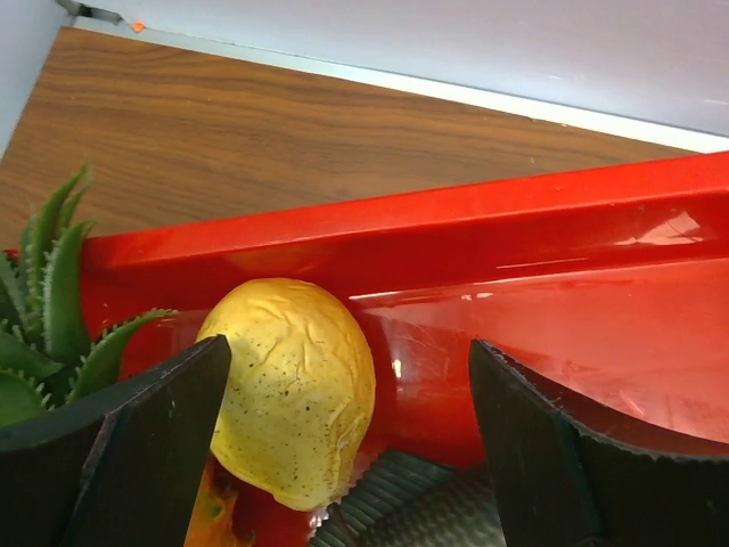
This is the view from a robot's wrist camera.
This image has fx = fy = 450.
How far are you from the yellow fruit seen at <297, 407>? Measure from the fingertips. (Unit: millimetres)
25 millimetres.
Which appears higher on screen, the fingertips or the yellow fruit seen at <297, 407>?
The fingertips.
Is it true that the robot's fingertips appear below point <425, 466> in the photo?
No.
